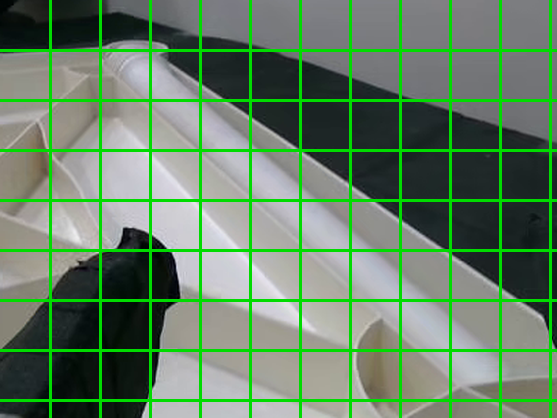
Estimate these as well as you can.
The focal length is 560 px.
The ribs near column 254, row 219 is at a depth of 27 cm.
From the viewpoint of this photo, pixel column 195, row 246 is 27 cm away.
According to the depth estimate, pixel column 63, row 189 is 30 cm from the camera.
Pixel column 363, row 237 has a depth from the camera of 25 cm.
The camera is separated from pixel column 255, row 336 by 21 cm.
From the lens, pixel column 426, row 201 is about 34 cm away.
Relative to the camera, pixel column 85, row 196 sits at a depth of 31 cm.
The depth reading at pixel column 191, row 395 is 20 cm.
